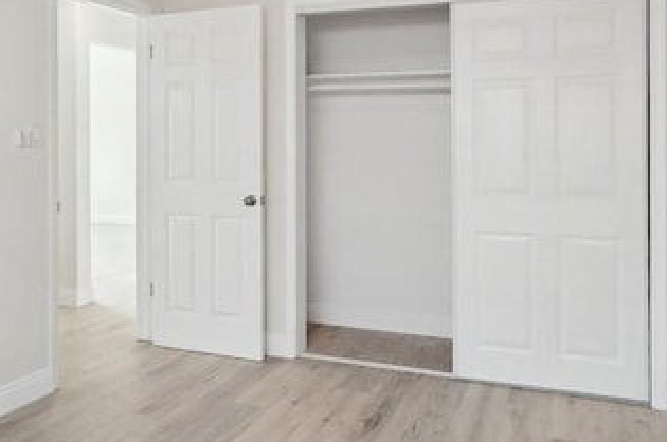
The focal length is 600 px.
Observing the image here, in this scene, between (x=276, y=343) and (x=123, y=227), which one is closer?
(x=276, y=343)

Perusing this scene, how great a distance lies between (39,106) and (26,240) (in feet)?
2.25

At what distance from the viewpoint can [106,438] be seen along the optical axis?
109 inches

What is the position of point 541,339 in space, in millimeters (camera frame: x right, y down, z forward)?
(1102, 617, 3263)

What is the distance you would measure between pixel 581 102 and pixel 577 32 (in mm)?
362

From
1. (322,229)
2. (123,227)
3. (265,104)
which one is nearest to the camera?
(265,104)

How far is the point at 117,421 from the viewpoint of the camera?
292 cm

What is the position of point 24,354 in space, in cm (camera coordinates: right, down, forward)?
(-156, 66, 313)

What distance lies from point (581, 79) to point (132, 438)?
2750mm

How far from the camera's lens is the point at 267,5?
361cm

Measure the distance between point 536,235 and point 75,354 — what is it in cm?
285

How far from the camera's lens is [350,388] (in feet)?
10.9

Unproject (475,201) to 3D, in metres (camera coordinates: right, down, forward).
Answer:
(0.78, -0.11, 3.31)

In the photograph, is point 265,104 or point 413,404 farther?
point 265,104

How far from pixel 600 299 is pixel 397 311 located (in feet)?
4.95

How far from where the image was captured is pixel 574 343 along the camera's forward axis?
3202mm

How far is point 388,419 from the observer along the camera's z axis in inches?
116

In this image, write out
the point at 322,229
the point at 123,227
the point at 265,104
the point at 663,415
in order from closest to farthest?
the point at 663,415
the point at 265,104
the point at 322,229
the point at 123,227

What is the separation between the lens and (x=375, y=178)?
13.9 ft

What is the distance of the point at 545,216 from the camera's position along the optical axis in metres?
3.18

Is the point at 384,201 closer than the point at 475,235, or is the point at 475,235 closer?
the point at 475,235

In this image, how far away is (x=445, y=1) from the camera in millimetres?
3246

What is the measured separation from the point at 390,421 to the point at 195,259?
161cm
